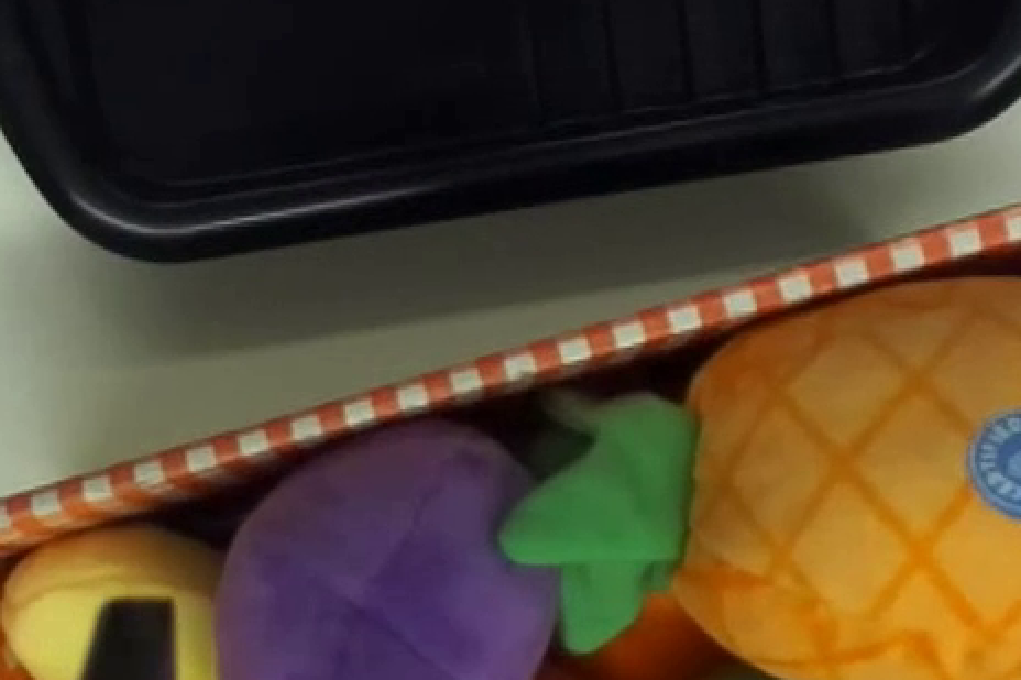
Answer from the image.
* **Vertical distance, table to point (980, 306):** 11.1 centimetres.
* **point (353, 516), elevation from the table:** 10.8 centimetres.
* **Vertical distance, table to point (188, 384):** 0.0 centimetres.
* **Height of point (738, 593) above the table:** 11.8 centimetres.
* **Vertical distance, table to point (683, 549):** 10.3 centimetres.
